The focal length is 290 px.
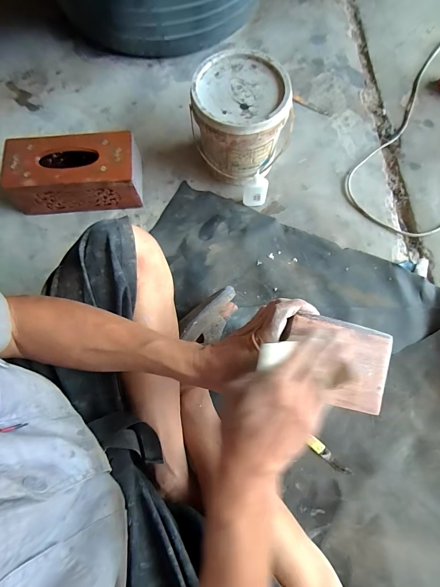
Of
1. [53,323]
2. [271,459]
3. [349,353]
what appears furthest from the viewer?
[53,323]

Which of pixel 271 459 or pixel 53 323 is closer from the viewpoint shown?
pixel 271 459

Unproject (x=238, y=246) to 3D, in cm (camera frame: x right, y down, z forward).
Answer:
(4.4, -9.9, 64.4)

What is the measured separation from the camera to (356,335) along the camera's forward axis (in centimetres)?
31.9

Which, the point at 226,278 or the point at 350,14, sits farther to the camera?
the point at 350,14

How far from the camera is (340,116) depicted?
76.3 centimetres

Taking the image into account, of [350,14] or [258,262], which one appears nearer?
[258,262]

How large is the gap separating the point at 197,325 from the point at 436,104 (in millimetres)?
866

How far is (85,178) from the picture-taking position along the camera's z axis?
61.0 cm

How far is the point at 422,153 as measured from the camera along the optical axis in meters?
0.728

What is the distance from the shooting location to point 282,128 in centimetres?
59.2

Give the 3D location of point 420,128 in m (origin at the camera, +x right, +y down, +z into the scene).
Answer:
(0.521, -0.423, 0.749)

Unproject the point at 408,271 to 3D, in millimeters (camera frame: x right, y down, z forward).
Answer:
(419, -47, 622)

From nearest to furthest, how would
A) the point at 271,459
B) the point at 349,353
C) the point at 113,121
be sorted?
the point at 271,459
the point at 349,353
the point at 113,121

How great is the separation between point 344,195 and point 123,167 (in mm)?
496

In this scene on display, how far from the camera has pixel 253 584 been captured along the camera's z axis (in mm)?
210

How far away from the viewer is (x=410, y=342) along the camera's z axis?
0.574 m

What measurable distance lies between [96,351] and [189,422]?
224mm

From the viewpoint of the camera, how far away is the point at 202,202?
0.701 m

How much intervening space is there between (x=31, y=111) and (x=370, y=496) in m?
1.145

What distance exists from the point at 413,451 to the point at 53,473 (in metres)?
0.583

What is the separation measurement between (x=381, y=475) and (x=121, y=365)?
19.56 inches

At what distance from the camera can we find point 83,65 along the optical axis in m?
0.829
